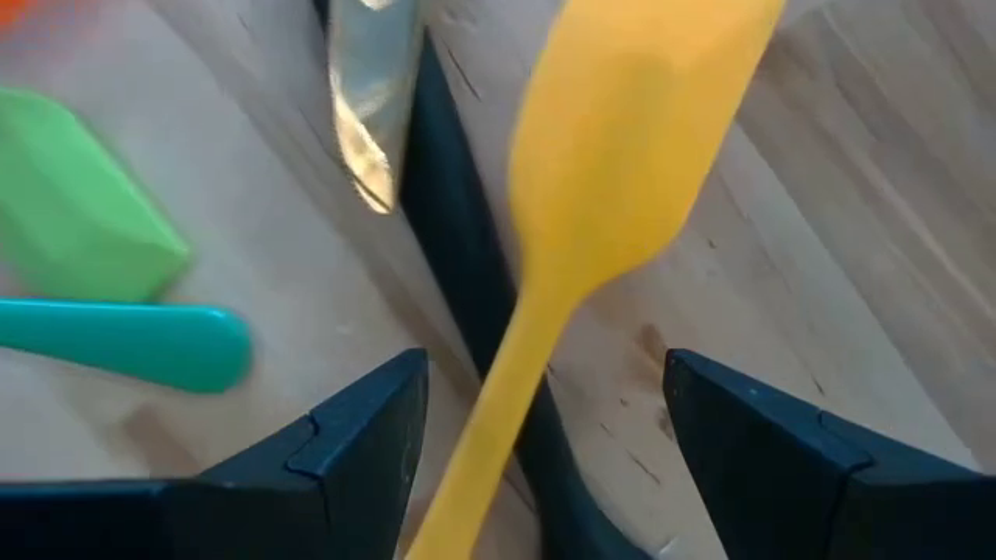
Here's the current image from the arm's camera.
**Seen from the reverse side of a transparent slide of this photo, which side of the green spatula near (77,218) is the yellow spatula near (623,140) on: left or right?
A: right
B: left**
B

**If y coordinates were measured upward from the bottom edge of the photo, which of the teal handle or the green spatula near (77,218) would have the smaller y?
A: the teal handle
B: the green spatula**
A

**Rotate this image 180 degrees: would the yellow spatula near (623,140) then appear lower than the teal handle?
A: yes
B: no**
A

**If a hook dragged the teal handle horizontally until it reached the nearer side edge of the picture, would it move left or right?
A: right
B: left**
B

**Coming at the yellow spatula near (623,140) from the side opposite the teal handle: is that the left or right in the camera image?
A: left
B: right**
B

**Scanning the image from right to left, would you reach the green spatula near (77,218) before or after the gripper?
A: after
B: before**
A

